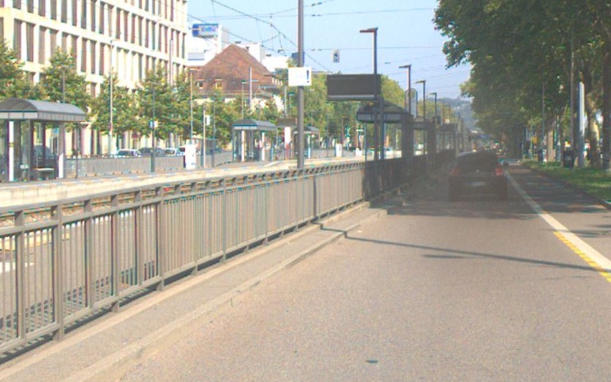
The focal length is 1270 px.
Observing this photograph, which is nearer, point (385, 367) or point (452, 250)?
point (385, 367)

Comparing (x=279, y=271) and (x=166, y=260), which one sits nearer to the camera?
(x=166, y=260)

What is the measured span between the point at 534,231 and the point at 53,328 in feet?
56.5

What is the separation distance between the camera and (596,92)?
74539 millimetres

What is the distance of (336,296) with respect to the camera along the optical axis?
13.5 m

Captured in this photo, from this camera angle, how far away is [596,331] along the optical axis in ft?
37.0

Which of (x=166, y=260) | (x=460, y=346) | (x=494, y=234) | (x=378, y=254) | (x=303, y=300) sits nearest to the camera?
(x=460, y=346)

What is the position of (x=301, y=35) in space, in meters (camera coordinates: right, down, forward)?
(-0.06, -2.58, 22.05)

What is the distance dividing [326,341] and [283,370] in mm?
1579

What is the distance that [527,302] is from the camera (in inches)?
524

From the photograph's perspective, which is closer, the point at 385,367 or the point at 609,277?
the point at 385,367

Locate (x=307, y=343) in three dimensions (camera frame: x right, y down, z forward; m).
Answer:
(0.02, 1.15, 10.22)

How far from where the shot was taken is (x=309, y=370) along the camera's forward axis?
899 centimetres

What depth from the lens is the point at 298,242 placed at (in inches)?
755

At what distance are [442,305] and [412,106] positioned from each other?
44483 mm

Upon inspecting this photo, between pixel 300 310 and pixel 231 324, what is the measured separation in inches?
44.3

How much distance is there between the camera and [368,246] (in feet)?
67.3

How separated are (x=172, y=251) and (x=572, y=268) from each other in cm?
727

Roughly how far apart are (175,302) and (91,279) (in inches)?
80.1

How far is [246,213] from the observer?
52.6ft

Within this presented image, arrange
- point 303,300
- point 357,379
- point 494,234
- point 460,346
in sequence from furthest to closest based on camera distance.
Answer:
point 494,234, point 303,300, point 460,346, point 357,379

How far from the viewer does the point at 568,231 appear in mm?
24976

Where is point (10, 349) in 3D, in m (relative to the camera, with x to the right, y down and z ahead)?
(-1.86, 0.95, 8.09)
